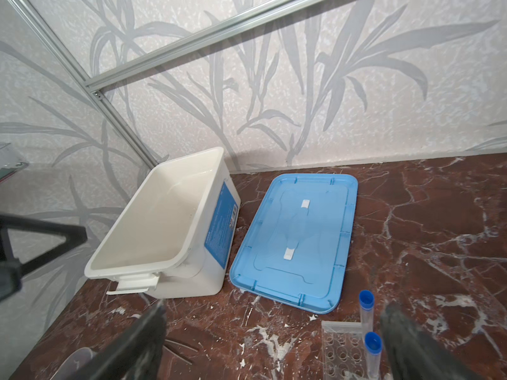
Operator: Test item: indicate whether the lid seen at [290, 262] is located left or right of the gripper. Tell me briefly.
Robot: I'd say right.
Operator: Distance from the jaw tips to the lid seen at [290, 262] along the approach axis? Tell me briefly.
Robot: About 29.1 centimetres, forward only.
